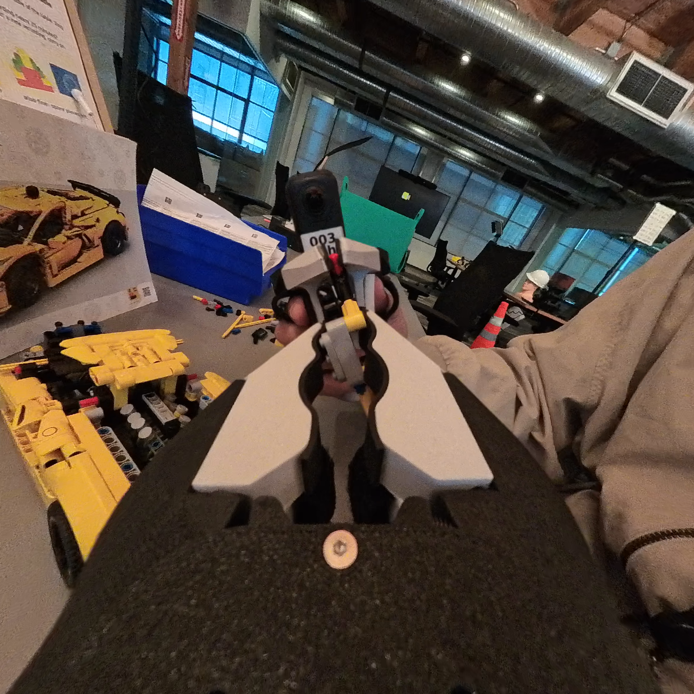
depth excess of pixel 587,298 over pixel 8,63 ... 427 cm
camera-to-pixel 181,247 distance ... 46 cm
closer: pixel 12,604 or pixel 648,426 ... Pixel 12,604
pixel 257,33 depth value ... 438 cm
pixel 588,196 camera range ... 496 cm
